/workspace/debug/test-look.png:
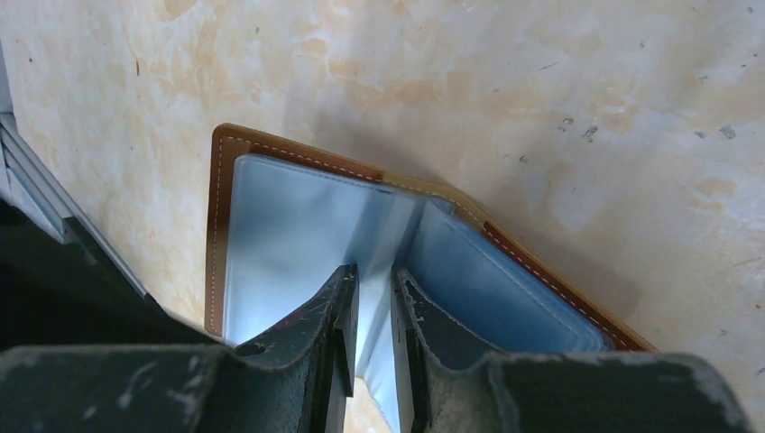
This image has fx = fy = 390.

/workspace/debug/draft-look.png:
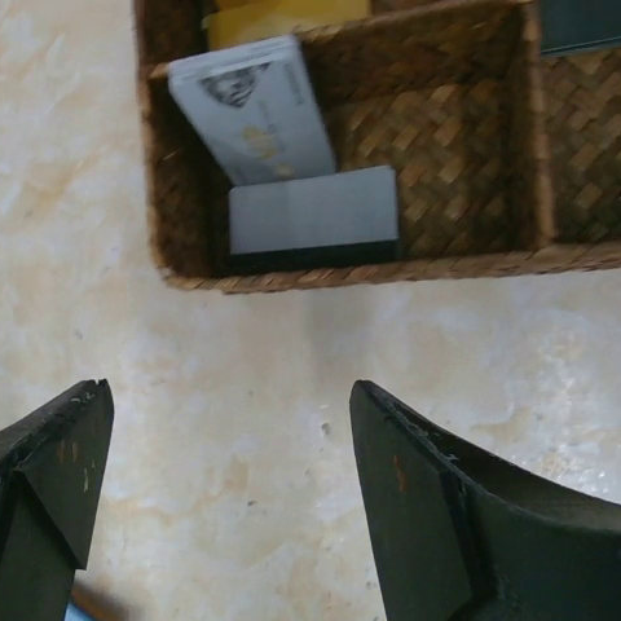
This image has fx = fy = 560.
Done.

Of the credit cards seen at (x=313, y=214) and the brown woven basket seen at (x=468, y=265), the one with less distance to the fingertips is the brown woven basket.
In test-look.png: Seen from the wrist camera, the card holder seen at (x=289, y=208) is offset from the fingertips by 0.028 m left.
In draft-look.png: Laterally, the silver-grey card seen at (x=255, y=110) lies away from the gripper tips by 0.011 m right.
